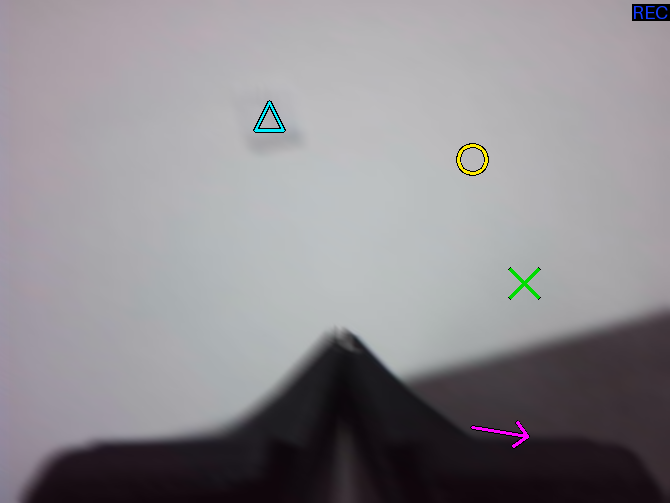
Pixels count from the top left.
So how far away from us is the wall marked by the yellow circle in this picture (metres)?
0.827 m
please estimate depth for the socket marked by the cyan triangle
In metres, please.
0.750 m
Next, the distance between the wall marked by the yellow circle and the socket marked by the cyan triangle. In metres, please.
0.353 m
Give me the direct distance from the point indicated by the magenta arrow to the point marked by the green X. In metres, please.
0.311 m
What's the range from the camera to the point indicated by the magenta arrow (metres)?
0.666 m
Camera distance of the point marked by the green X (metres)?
0.890 m
